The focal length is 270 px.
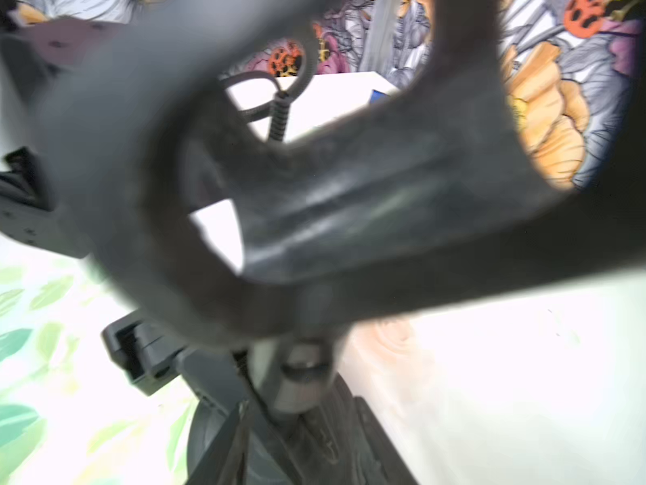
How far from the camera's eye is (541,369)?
0.789ft

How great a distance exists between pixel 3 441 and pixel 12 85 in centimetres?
19.3

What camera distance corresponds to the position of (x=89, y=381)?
0.571 ft

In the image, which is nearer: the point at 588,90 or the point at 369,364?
the point at 369,364

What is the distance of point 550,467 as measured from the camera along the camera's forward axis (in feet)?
0.636

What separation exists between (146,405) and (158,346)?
10.1 centimetres

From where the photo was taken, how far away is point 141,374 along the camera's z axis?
116 mm

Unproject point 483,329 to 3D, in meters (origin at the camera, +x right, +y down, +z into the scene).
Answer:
(0.144, 0.074, 0.257)

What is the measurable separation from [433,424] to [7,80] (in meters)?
0.307

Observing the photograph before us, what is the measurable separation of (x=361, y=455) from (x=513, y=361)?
0.760 feet

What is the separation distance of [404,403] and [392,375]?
19 millimetres

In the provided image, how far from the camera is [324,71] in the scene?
0.653m

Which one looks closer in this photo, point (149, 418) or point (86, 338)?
point (149, 418)

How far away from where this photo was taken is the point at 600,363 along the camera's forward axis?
255mm

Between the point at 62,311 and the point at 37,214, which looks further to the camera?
the point at 62,311

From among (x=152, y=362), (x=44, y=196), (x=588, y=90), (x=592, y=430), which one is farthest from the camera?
(x=588, y=90)

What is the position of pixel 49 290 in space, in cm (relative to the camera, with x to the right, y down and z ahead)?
(-23.3, 3.8, 20.9)

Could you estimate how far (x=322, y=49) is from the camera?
2.029ft

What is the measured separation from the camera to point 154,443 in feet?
0.524

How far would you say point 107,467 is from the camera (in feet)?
0.485

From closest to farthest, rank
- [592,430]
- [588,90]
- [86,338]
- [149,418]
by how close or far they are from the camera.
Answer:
[149,418] → [86,338] → [592,430] → [588,90]

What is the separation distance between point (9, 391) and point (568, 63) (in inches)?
25.91

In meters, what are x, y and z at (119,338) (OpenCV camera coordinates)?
(-0.089, 0.039, 0.109)
